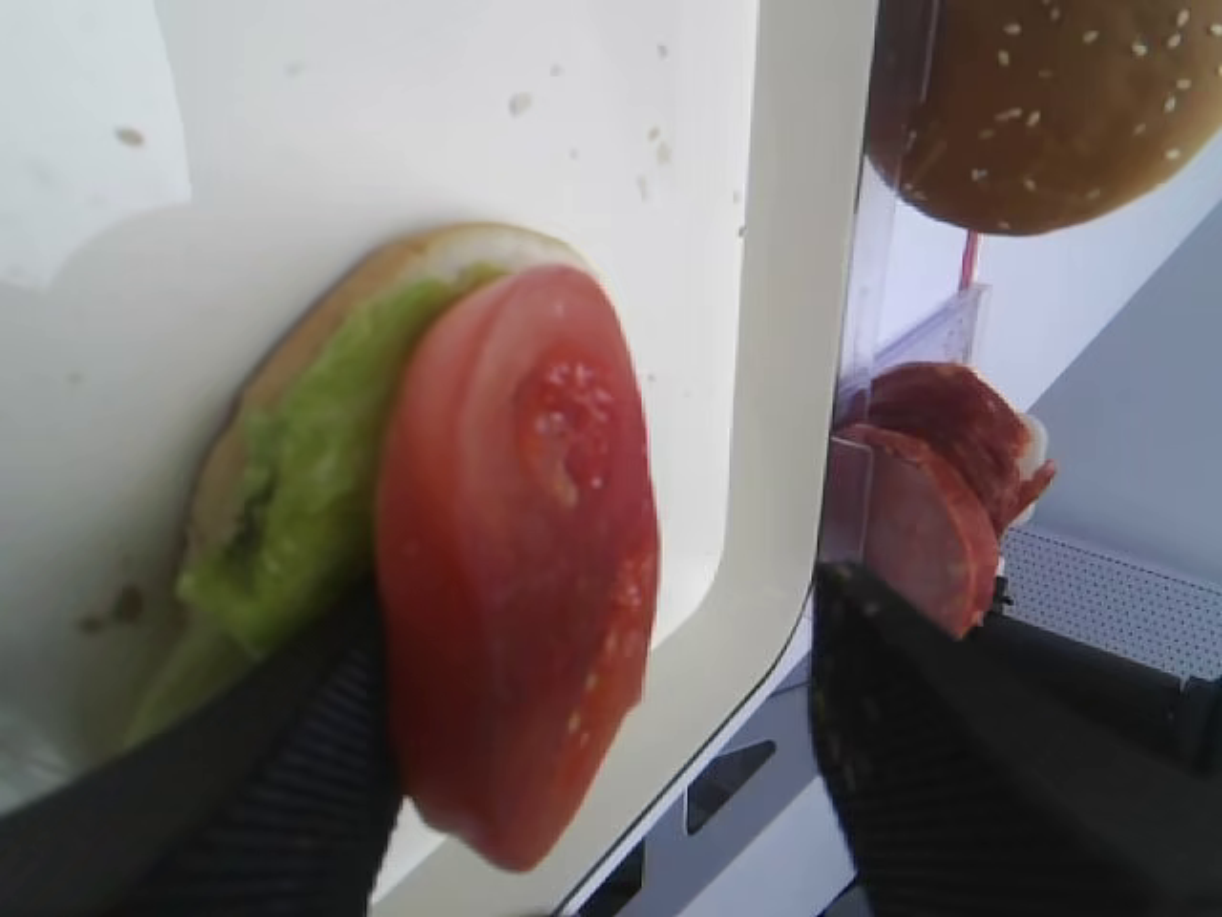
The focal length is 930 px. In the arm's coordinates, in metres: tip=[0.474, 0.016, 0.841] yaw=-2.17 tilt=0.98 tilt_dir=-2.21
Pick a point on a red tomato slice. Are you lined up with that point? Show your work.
Red tomato slice: at (516, 495)
Going straight down, the gripper lands at: (582, 614)
Error right in the picture ~ -0.010 m
Error up in the picture ~ 0.021 m
Picture right, in the arm's axes = (cos(yaw), sin(yaw)) = (cos(-2.17), sin(-2.17)) = (-0.564, -0.826)
Picture up, in the arm's axes = (-sin(yaw), cos(yaw)) = (0.826, -0.564)
Move = error right * picture right + error up * picture up = -0.010 * (-0.564, -0.826) + 0.021 * (0.826, -0.564) = (0.023, -0.004) m
New position = tip + move = (0.474, 0.016) + (0.023, -0.004) = (0.497, 0.012) m
Distance to move = sqrt(0.023**2 + (-0.004)**2) = 0.023 m
Lined up (within 0.02 m)? 0.023 >= 0.02, so no
